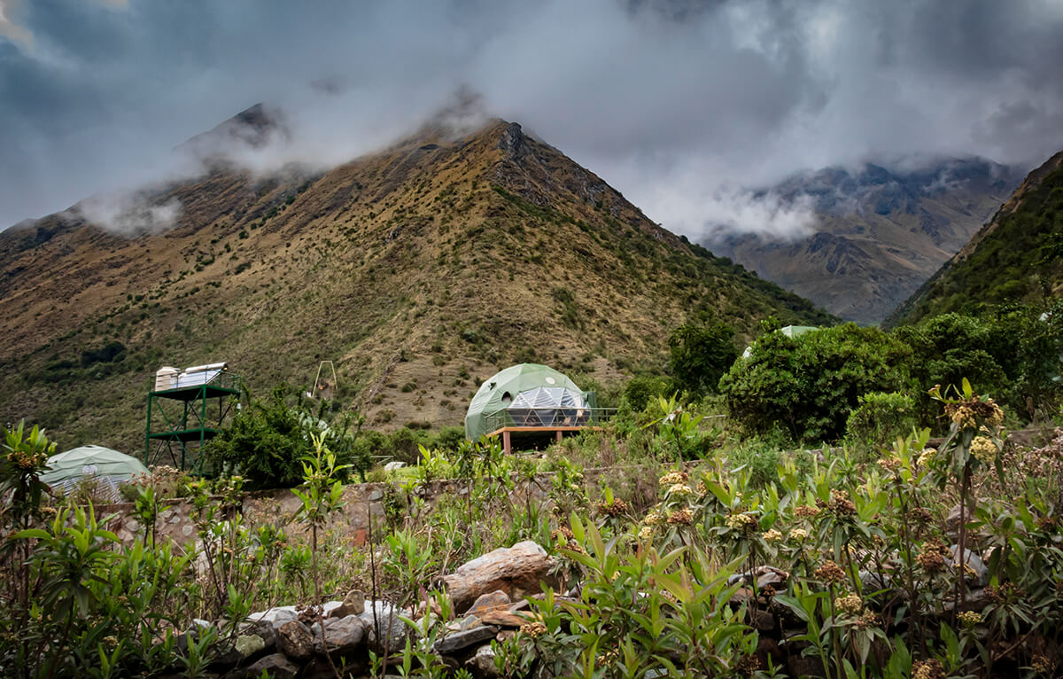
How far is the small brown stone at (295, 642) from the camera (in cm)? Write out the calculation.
Edge pixels: (296, 619), (296, 660)
True span ≈ 19.3 cm
Apparent span = 660 - 619 = 41 px
Focal length ≈ 560 px
Distance = focal length × true span / apparent span = 560 × 19.3 / 41 = 263.6 cm
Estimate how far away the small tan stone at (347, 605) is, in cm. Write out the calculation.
Edge pixels: (327, 612), (364, 605)
True span ≈ 19.9 cm
Apparent span = √((364 - 327)² + (612 - 605)²) = 38 px
Distance = focal length × true span / apparent span = 560 × 19.9 / 38 = 293.3 cm
